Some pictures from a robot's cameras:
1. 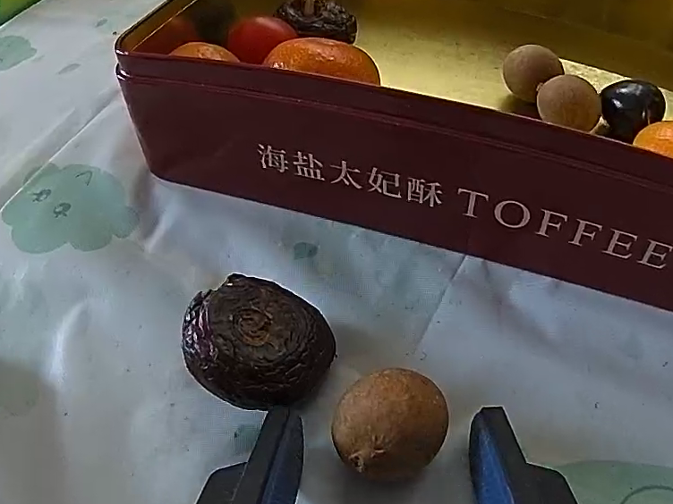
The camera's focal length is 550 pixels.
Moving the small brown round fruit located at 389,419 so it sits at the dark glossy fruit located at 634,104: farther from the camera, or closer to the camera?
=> farther
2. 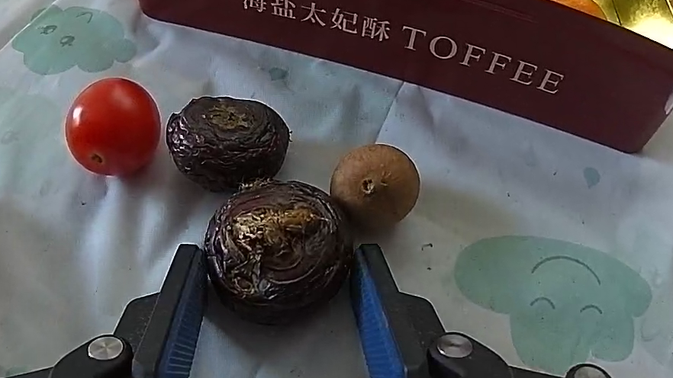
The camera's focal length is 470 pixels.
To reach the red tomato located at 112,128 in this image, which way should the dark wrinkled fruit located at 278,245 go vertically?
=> up
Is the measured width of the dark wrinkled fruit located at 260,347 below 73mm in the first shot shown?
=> yes
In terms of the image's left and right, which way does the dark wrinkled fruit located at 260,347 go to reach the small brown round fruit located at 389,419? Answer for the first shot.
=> right
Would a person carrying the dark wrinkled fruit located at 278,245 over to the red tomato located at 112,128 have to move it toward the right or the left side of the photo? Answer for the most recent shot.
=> left
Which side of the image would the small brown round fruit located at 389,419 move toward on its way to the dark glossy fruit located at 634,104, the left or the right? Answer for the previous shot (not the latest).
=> right
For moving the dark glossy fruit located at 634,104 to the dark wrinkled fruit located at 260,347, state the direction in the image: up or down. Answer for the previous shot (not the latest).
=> down
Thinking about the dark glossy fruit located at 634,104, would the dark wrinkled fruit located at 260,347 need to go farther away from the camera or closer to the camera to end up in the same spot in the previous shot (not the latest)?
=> farther
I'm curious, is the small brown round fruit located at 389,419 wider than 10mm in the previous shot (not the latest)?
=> yes
